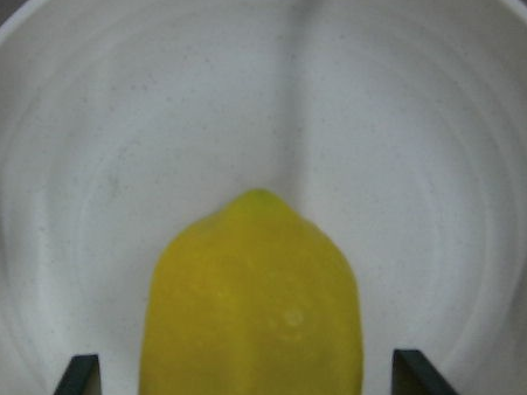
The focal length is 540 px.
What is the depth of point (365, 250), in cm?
17.1
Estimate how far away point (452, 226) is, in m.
0.17
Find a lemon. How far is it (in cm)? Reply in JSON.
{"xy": [250, 327], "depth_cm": 11.9}
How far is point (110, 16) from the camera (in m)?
0.15
